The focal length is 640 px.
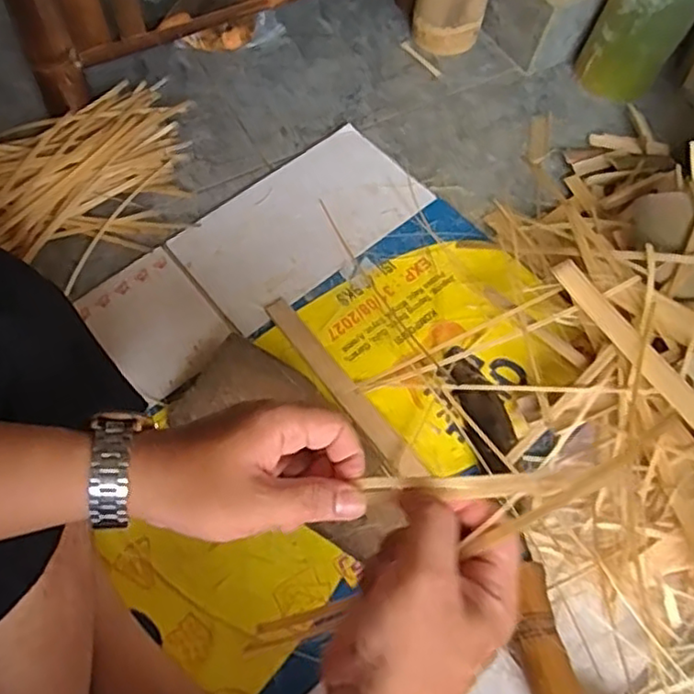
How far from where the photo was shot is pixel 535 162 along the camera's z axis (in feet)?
2.539

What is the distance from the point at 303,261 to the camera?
2.233 ft

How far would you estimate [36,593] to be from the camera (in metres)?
0.405

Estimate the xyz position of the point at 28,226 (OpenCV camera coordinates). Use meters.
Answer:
(-0.344, -0.130, 0.639)

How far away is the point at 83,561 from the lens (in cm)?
45.9

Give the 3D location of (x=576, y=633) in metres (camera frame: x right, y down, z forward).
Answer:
(0.165, 0.210, 0.568)

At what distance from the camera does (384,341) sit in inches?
25.71

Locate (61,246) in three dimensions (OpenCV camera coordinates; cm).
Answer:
(-31.1, -11.0, 65.3)

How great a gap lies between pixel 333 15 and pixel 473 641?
32.32 inches

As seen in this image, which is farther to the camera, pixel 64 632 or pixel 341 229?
pixel 341 229

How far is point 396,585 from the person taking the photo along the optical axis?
348 mm

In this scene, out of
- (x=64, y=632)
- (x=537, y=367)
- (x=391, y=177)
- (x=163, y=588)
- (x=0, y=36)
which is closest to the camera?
(x=64, y=632)

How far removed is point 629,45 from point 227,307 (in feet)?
1.836

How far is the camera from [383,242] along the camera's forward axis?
701mm

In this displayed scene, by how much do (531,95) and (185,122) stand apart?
1.425ft

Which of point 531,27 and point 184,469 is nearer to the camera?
point 184,469

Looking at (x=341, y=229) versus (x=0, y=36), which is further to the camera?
(x=0, y=36)

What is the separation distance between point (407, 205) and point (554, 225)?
0.153m

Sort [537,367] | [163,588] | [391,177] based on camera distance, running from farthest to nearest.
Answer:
[391,177], [537,367], [163,588]

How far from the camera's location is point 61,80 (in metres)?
0.658

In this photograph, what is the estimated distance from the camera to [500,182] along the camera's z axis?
761 mm

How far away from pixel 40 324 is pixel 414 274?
1.308 ft

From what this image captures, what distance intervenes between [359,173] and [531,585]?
17.09 inches
